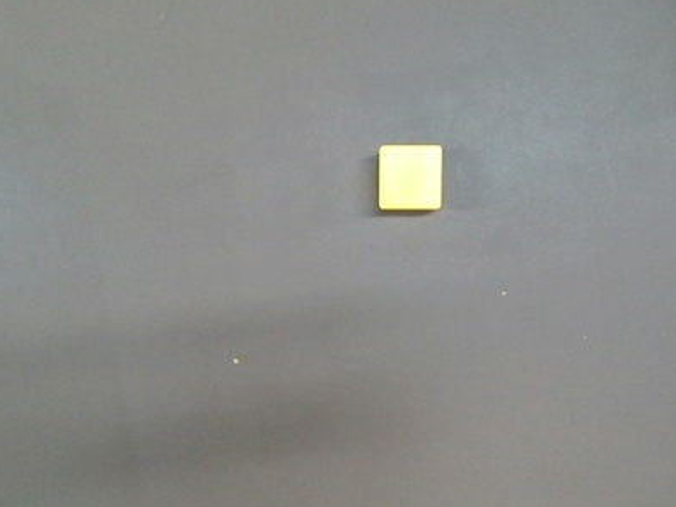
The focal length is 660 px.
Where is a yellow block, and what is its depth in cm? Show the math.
Location: (412, 168)
Endpoints: (411, 145), (411, 209)
Size in the image = 209 − 145 = 64 px
Physical size ≈ 4.9 cm
Distance from the camera = focal length × physical size / size in the image = 660 × 4.9 / 64 = 50.5 cm
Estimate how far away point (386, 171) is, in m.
0.523
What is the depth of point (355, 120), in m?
0.562
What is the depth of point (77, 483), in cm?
62.3
